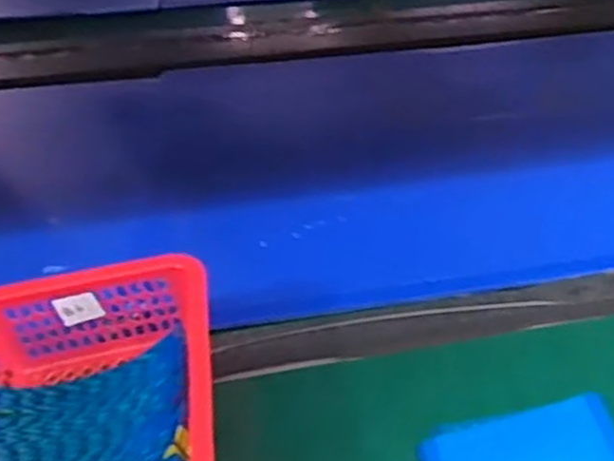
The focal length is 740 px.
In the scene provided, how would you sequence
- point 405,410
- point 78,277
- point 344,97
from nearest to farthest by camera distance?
1. point 405,410
2. point 78,277
3. point 344,97

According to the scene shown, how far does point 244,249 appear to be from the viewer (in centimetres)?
63.3

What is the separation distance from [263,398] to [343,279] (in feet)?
0.414

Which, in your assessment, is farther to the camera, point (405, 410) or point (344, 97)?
point (344, 97)

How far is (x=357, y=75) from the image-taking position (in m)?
0.827

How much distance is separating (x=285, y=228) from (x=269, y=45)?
1.106 ft

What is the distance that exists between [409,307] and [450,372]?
70 millimetres

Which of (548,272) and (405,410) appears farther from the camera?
(548,272)

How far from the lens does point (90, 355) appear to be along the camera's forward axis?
57.6 cm

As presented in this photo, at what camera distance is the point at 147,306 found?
56.3cm

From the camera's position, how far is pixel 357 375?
1.703 feet

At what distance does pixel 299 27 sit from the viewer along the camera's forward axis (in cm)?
93.0

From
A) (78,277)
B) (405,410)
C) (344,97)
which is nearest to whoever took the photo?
(405,410)

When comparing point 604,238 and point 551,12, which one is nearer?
point 604,238

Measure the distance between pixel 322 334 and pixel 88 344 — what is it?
156mm

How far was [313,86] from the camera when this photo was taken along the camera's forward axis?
2.702 ft

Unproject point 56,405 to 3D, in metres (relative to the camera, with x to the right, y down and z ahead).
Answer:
(-0.135, 0.102, 0.481)

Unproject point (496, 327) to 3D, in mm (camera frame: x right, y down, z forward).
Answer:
(138, 71, 529)

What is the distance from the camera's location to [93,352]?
0.575m

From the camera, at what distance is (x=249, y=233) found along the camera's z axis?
2.120ft

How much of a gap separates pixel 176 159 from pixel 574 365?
433mm

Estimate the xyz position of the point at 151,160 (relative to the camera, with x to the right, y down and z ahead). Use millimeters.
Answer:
(-130, -62, 762)

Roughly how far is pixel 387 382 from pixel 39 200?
14.64 inches
